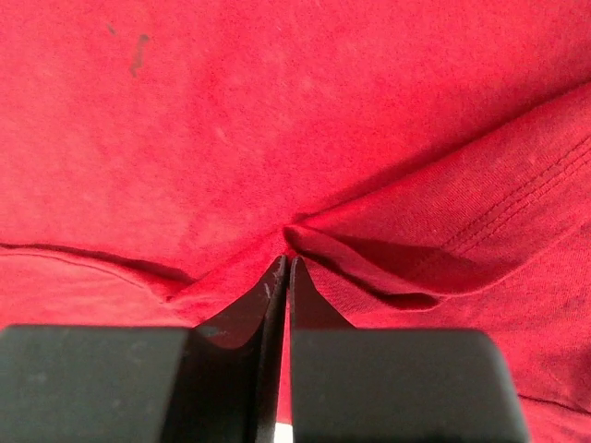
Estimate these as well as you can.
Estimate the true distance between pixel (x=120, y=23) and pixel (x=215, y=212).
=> Approximately 8.4 cm.
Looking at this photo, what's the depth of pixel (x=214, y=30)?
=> Approximately 13.2 cm.
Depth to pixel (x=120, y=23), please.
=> Approximately 13.7 cm.
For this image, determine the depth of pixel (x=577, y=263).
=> Approximately 14.4 cm.
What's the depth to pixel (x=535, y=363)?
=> Approximately 16.9 cm.
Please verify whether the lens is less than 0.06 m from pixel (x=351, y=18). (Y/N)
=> N.
